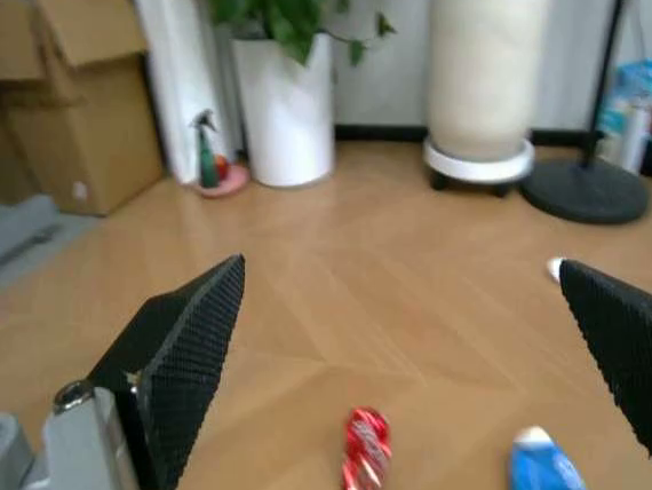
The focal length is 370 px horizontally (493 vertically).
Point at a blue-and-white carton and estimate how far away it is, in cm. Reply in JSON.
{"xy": [547, 474], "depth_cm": 54.6}
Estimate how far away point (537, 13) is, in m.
1.101
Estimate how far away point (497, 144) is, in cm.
123.8
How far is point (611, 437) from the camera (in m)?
0.635
